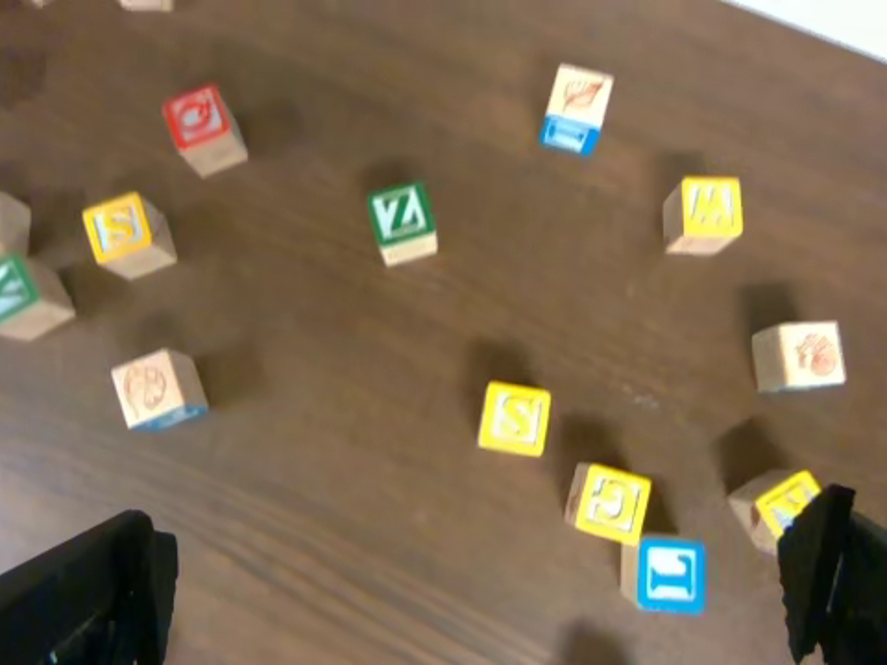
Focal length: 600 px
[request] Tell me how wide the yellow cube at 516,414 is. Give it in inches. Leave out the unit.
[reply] 1.2
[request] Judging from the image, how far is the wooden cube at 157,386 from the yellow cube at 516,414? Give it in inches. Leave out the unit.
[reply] 6.9
